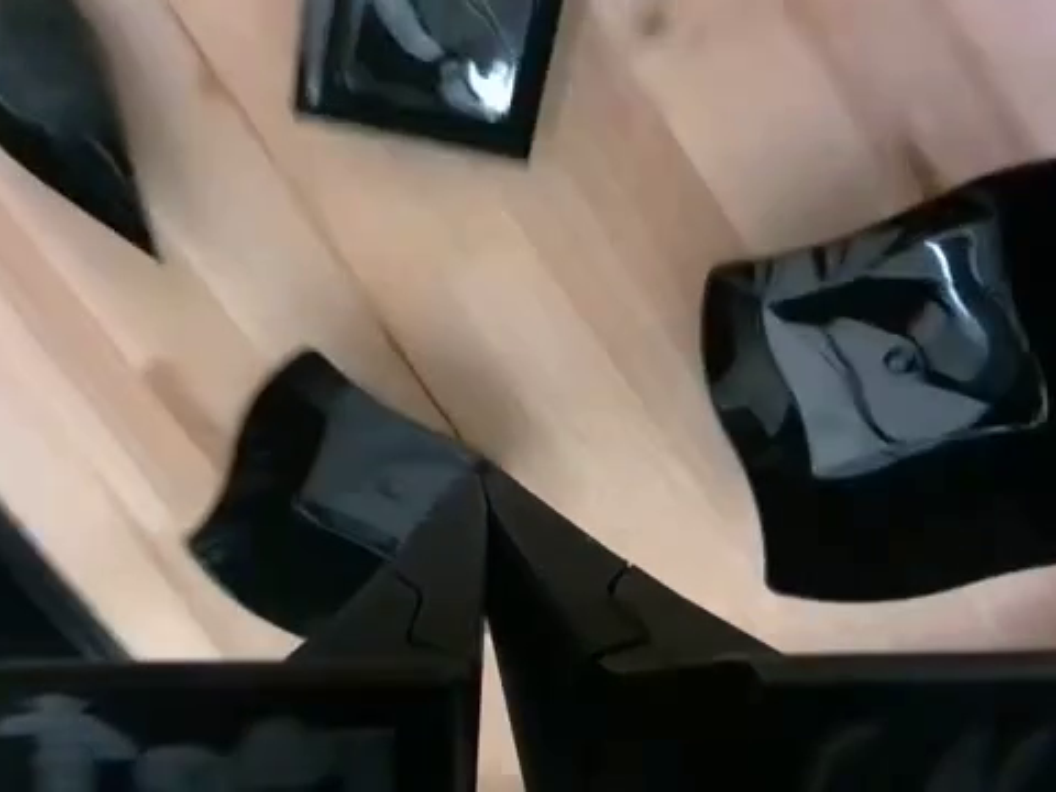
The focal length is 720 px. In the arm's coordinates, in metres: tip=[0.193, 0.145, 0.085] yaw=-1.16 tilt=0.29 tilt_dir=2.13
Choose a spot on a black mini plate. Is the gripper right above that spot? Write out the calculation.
Black mini plate: pixel (419, 67)
Where the gripper would land: (568, 325)
Error right in the picture ~ -0.039 m
Error up in the picture ~ 0.065 m
Picture right, in the arm's axes = (cos(yaw), sin(yaw)) = (cos(-1.16), sin(-1.16)) = (0.399, -0.917)
Picture up, in the arm's axes = (-sin(yaw), cos(yaw)) = (0.917, 0.399)
Move = error right * picture right + error up * picture up = -0.039 * (0.399, -0.917) + 0.065 * (0.917, 0.399) = (0.044, 0.062) m
Goal = tip + move = (0.193, 0.145) + (0.044, 0.062) = (0.237, 0.207) m
Distance to move = sqrt(0.044**2 + 0.062**2) = 0.076 m
Lined up (within 0.02 m)? 0.076 >= 0.02, so no
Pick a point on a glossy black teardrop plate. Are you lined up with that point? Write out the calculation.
Glossy black teardrop plate: pixel (31, 56)
Where the gripper would land: (568, 325)
Error right in the picture ~ -0.153 m
Error up in the picture ~ 0.069 m
Picture right, in the arm's axes = (cos(yaw), sin(yaw)) = (cos(-1.16), sin(-1.16)) = (0.399, -0.917)
Picture up, in the arm's axes = (-sin(yaw), cos(yaw)) = (0.917, 0.399)
Move = error right * picture right + error up * picture up = -0.153 * (0.399, -0.917) + 0.069 * (0.917, 0.399) = (0.002, 0.168) m
Goal = tip + move = (0.193, 0.145) + (0.002, 0.168) = (0.195, 0.313) m
Distance to move = sqrt(0.002**2 + 0.168**2) = 0.168 m
Lined up (within 0.02 m)? 0.168 >= 0.02, so no
